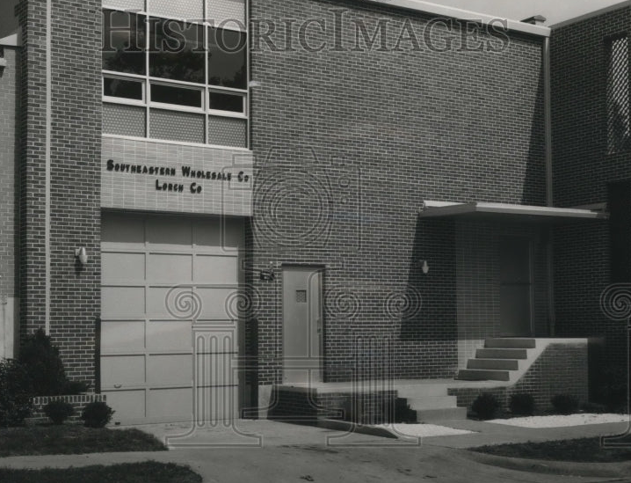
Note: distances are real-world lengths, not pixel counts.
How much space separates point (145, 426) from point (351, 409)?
11.4 ft

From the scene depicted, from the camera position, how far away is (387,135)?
68.7 feet

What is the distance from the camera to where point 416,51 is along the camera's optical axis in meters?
21.5

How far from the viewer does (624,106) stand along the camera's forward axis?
865 inches

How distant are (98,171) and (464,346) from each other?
28.2 ft

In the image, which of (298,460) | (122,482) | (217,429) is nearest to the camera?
(122,482)

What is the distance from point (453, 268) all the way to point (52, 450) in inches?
409

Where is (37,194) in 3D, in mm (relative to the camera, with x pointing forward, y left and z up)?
(16752, 4436, 742)

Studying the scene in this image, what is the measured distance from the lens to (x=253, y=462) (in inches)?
529

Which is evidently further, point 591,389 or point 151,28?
point 591,389

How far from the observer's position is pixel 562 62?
23281 millimetres

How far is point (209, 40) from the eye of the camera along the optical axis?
744 inches

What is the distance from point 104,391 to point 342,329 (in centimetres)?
480

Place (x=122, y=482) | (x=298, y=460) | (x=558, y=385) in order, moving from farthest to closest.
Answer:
1. (x=558, y=385)
2. (x=298, y=460)
3. (x=122, y=482)

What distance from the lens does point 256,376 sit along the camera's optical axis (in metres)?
19.0

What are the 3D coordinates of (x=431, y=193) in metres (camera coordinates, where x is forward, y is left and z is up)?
(21.58, -2.37, 0.99)

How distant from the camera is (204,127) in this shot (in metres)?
18.8

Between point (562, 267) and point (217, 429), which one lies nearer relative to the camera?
point (217, 429)

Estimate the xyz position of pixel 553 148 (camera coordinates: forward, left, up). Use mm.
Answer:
(23530, -5278, 2070)

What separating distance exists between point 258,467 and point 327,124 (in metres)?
8.70

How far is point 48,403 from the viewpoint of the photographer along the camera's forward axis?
51.6 ft

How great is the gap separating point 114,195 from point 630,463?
9.06 meters

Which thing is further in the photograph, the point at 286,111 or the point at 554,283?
the point at 554,283
